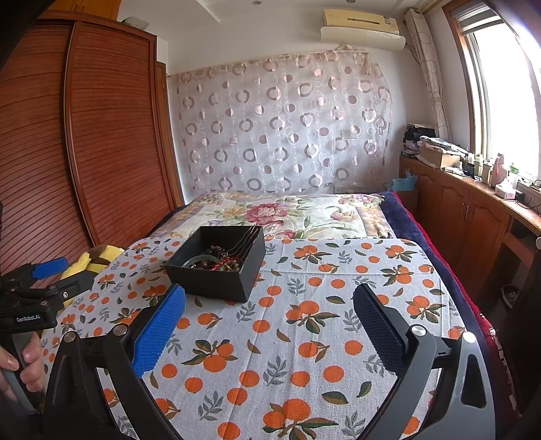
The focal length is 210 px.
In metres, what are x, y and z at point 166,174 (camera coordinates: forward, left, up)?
(1.316, 0.728, 0.382)

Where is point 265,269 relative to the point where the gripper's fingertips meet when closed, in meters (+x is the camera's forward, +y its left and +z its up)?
(0.218, 0.007, -0.033)

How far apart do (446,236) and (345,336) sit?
151.7 centimetres

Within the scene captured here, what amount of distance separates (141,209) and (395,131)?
7.692 ft

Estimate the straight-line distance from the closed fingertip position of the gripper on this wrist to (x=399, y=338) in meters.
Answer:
0.085

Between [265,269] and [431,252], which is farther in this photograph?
[431,252]

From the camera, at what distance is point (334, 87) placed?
1.633 metres

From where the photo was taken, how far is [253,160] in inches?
83.49

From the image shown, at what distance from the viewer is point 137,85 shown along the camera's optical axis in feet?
2.860

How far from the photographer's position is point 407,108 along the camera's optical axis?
155.4 cm

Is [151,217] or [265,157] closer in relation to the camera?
[151,217]

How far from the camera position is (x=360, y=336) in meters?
0.206

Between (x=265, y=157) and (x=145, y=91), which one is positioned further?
(x=265, y=157)

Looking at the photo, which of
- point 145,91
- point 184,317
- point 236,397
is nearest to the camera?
point 236,397

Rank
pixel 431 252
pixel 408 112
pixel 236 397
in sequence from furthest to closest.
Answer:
pixel 408 112 → pixel 431 252 → pixel 236 397

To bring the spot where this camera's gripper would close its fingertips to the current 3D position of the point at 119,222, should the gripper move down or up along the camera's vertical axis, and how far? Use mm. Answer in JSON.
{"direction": "up", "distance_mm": 67}

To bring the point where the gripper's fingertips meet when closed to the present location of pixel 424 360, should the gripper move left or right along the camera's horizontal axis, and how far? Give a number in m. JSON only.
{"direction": "right", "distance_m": 0.051}

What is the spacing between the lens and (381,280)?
28.1cm

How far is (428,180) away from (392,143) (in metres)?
0.655

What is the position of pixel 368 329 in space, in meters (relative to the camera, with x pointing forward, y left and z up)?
(0.085, -0.049, -0.049)

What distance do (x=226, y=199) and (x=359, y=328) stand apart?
4.548 ft

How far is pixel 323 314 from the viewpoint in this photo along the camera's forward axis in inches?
9.73

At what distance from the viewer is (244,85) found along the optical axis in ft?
5.778

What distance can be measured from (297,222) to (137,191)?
3.121ft

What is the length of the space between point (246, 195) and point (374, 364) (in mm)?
1457

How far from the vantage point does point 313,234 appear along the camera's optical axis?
38.58 inches

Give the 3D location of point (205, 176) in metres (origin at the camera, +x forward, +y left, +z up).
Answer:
(2.271, 0.731, 0.597)
